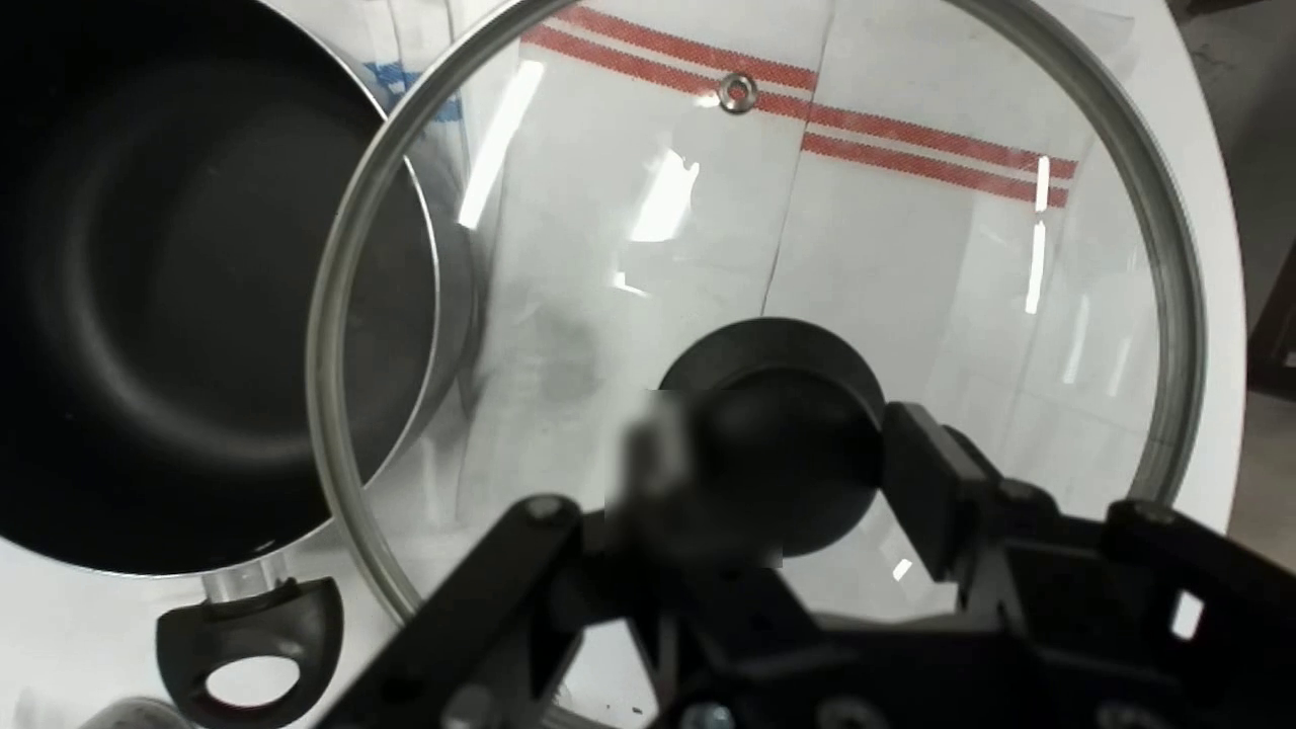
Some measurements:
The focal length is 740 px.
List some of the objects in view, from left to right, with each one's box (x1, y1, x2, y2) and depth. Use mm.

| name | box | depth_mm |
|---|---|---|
| black cooking pot | [0, 0, 471, 729] | 379 |
| white red striped towel | [523, 0, 1089, 207] | 370 |

